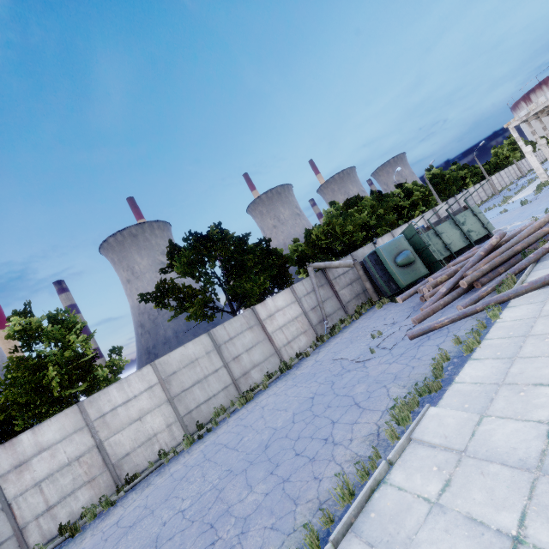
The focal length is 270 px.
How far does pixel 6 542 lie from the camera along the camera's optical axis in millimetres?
9062

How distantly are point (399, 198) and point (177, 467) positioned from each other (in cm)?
3136

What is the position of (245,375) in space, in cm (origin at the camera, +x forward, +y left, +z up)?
(1425, 149, -523)

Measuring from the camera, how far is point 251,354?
14.8m

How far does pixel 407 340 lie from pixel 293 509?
6878 millimetres

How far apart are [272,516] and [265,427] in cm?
393

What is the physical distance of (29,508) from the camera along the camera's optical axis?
9.52 metres

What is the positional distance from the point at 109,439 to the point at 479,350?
13.4 m

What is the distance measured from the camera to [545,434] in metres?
4.18

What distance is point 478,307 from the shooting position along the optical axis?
9.10 metres

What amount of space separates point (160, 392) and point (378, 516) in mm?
10553

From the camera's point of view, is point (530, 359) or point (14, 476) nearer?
point (530, 359)

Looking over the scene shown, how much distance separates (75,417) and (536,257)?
18.9 metres

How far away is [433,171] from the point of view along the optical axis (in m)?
56.1

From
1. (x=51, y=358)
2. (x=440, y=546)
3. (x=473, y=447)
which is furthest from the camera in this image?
(x=51, y=358)

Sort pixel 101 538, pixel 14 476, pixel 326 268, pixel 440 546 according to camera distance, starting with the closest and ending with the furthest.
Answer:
pixel 440 546
pixel 101 538
pixel 14 476
pixel 326 268

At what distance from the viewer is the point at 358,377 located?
30.5 ft

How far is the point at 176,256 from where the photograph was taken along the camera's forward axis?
16.5 meters

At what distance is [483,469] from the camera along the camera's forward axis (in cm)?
416

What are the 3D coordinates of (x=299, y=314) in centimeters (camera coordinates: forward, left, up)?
(1686, -155, -245)

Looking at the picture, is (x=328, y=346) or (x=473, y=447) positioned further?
(x=328, y=346)

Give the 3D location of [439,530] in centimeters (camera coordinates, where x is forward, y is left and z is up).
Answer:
(365, -220, -341)

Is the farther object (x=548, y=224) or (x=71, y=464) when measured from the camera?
(x=548, y=224)
